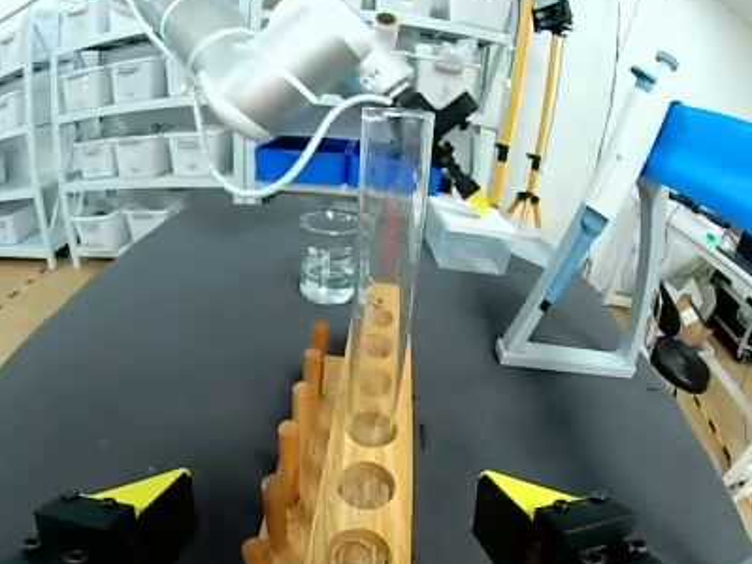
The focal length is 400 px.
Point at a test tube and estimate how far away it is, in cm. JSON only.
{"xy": [394, 159], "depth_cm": 9.9}
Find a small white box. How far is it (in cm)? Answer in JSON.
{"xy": [144, 155], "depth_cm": 169.4}
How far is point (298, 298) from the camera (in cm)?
42.2
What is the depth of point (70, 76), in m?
1.44
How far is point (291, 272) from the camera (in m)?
0.47
